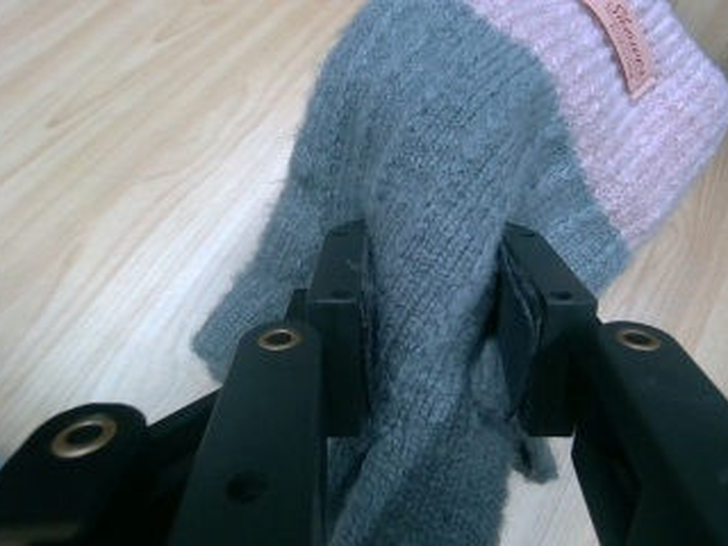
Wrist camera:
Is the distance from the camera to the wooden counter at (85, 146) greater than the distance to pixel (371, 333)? yes
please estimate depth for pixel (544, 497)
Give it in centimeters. Around 20.0 cm.
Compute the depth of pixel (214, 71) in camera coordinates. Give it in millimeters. Around 287 mm.
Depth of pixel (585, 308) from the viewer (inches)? Roughly 2.9 in.
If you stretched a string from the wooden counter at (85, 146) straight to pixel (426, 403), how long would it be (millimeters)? Estimated: 252 mm.
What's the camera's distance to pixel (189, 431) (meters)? 0.070 m.
